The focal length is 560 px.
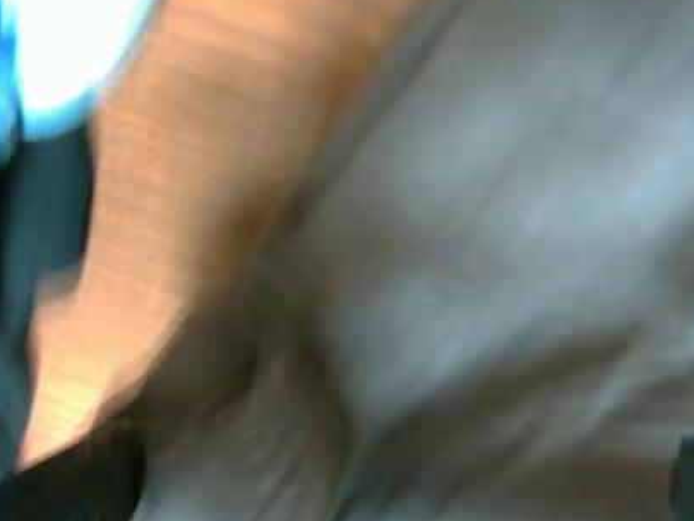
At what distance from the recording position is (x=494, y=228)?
0.124 meters

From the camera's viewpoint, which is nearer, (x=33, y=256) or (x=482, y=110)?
(x=482, y=110)

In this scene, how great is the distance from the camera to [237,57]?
123 mm

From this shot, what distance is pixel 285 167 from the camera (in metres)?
0.132

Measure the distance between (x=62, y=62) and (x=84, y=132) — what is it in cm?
2.4

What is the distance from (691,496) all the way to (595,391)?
1.96 inches

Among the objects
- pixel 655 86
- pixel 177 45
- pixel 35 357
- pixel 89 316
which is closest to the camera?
pixel 655 86

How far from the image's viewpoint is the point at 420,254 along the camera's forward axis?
13.3 cm

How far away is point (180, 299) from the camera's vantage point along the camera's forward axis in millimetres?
166

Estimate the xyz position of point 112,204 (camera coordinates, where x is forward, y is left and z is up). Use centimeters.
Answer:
(15.6, 6.2, 1.5)

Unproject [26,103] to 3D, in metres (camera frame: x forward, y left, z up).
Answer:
(0.128, 0.069, 0.034)

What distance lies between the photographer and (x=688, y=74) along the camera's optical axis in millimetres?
96

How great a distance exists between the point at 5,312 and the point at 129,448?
0.091 metres

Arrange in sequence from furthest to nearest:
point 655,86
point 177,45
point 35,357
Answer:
point 35,357, point 177,45, point 655,86

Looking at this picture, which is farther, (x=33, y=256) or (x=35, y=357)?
(x=35, y=357)

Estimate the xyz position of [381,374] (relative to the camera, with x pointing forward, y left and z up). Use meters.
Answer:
(0.153, -0.010, -0.031)

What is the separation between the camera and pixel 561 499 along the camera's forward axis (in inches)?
5.92

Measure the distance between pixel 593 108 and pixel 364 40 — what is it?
4.8 centimetres

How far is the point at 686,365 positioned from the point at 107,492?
0.121 meters

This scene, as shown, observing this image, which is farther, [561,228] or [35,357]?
[35,357]

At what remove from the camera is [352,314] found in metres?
0.147

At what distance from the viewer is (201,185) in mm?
143

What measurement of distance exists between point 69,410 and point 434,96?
17.9cm
